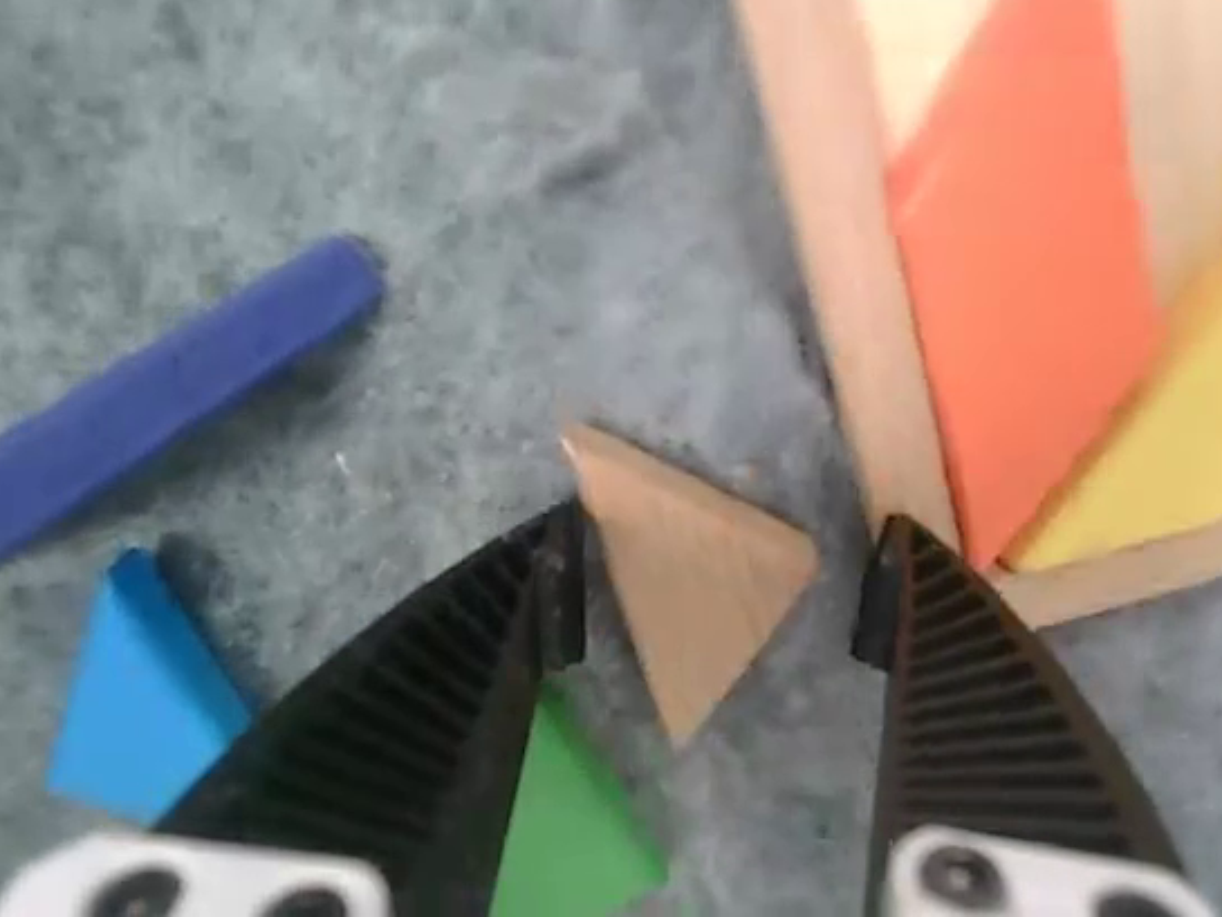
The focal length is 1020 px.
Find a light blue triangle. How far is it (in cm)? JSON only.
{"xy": [122, 705], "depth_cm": 12.1}
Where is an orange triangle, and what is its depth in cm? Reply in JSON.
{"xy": [1021, 323], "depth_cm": 11.5}
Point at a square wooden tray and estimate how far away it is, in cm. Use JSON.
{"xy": [812, 176], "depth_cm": 10.6}
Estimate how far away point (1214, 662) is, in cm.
14.5
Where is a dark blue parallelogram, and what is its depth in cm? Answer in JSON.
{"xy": [146, 400], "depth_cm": 9.6}
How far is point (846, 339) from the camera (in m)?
0.113
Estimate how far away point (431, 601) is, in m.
0.102
